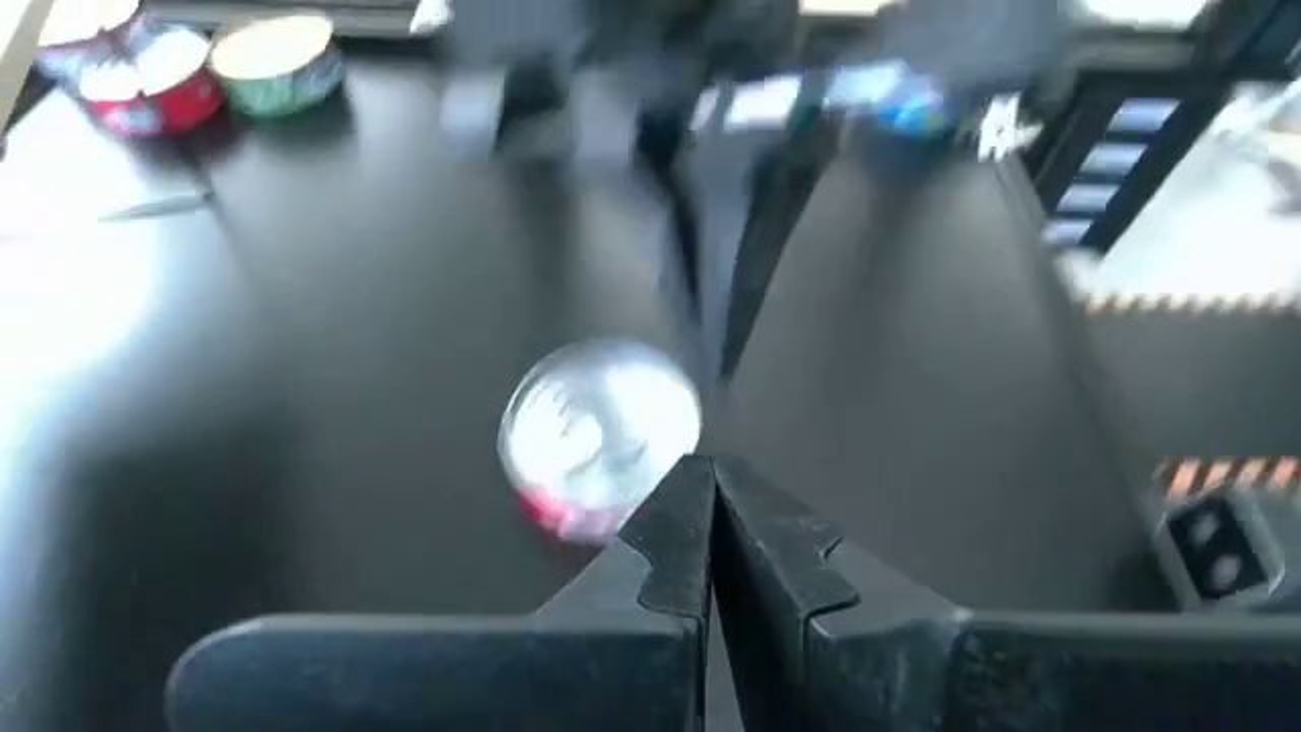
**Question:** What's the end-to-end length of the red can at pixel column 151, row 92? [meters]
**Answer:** 0.084 m.

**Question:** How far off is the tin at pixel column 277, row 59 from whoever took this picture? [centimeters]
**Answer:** 48.5 cm.

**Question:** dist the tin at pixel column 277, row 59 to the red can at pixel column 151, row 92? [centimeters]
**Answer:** 8.5 cm.

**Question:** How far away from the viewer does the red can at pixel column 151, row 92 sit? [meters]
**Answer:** 0.454 m.

